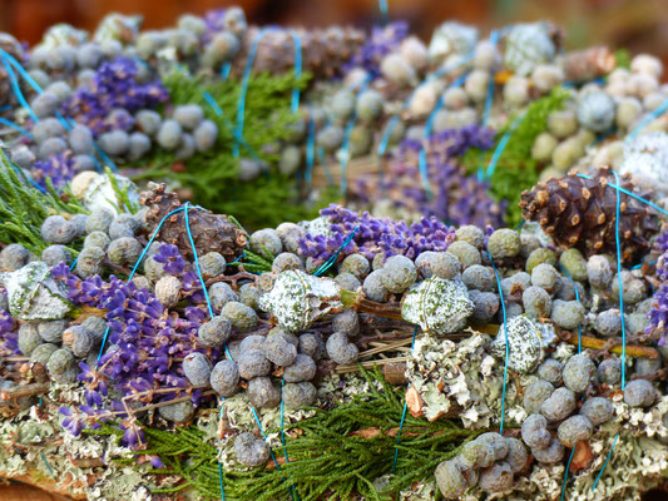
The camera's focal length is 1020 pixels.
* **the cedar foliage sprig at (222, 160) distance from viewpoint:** 0.402 meters
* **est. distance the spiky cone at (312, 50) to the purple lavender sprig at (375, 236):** 0.156 meters
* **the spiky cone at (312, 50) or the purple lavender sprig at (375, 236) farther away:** the spiky cone
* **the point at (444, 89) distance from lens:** 0.430 meters
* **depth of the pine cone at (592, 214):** 0.316 meters
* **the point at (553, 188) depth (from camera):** 0.314 meters
